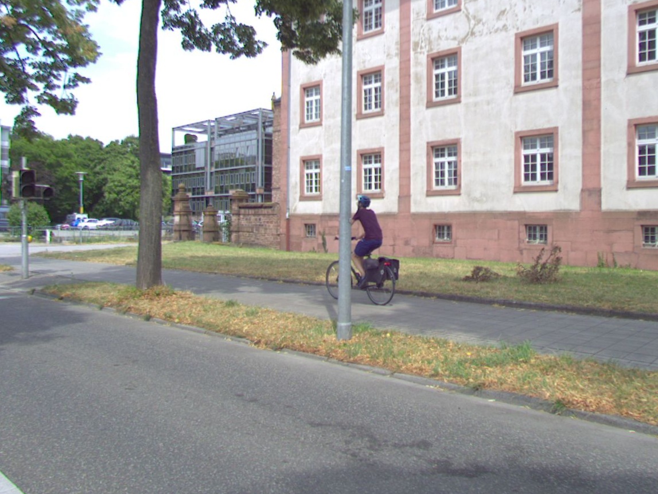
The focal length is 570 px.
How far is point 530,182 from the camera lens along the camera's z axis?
18.5m

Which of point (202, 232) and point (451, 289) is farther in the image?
point (202, 232)

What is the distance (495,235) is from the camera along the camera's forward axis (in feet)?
63.5

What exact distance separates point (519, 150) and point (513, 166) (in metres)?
0.58

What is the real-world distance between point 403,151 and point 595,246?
8419mm

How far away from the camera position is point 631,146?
1595cm

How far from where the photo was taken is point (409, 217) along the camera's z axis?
22102mm

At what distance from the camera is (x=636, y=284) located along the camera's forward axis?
35.0ft

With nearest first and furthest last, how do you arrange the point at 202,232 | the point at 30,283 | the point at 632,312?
the point at 632,312
the point at 30,283
the point at 202,232

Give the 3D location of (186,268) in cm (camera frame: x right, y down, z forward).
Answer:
(-412, 58, 1729)

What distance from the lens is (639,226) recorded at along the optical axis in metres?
15.8

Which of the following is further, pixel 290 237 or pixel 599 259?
pixel 290 237

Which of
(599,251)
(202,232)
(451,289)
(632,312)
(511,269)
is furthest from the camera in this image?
(202,232)

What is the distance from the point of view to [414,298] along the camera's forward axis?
10.2 metres

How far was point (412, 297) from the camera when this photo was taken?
10.5 m

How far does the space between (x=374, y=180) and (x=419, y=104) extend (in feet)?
12.2

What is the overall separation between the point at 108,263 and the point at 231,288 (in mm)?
9095

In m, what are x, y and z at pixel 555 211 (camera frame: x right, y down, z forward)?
(7.28, -1.11, 17.71)

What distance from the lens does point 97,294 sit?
11.7 meters

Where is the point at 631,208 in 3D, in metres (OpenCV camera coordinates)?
(8.90, -1.08, 15.99)

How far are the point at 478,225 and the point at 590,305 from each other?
11604 mm

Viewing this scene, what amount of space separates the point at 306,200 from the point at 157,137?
15.3 m

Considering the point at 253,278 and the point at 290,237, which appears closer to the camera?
the point at 253,278
